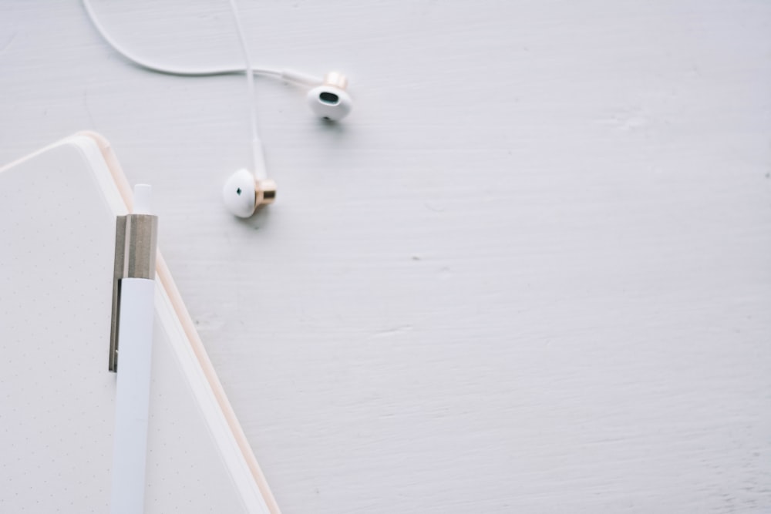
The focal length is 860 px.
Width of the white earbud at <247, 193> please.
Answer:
16 mm
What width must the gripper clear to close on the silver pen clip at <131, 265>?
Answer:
11 mm
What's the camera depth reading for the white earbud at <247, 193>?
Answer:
261 mm
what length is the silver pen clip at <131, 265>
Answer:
44 mm
